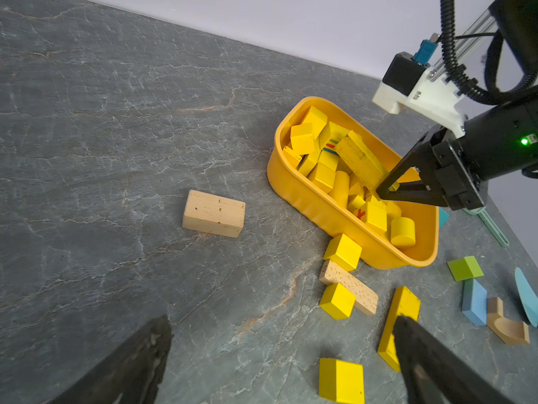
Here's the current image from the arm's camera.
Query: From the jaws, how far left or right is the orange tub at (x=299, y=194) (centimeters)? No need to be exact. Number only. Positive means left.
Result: -3
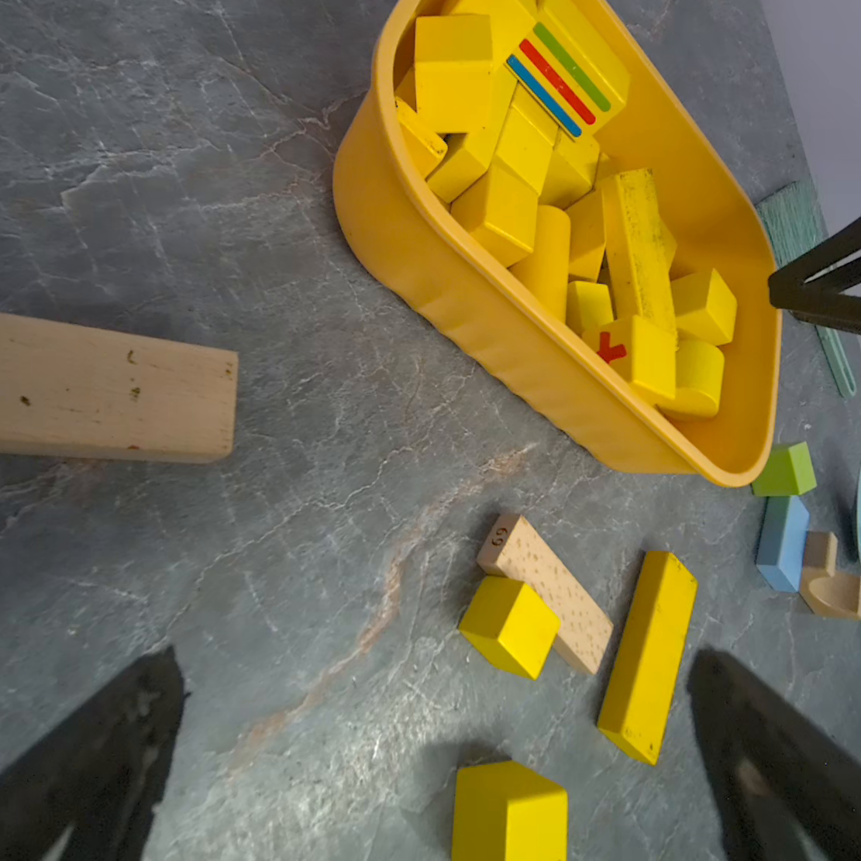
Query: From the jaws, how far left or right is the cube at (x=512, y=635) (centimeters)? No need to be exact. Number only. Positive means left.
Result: -4
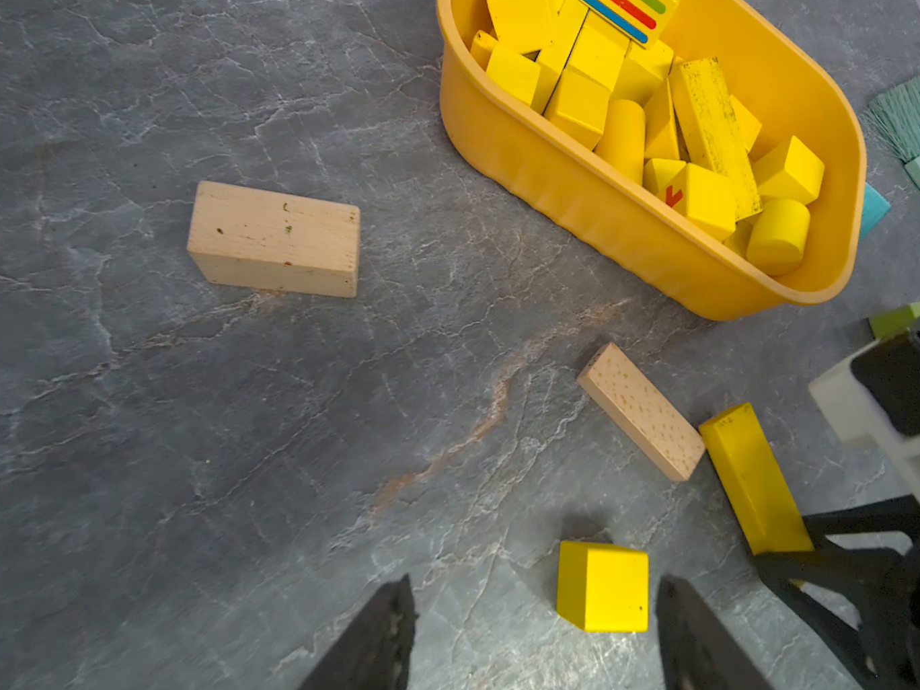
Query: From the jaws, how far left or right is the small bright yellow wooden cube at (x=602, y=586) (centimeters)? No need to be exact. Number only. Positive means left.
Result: -3
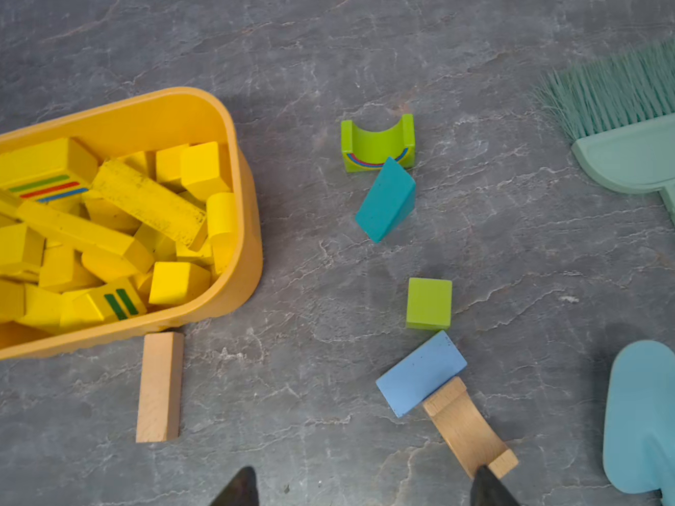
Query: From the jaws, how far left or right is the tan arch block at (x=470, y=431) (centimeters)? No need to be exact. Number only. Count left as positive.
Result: -7
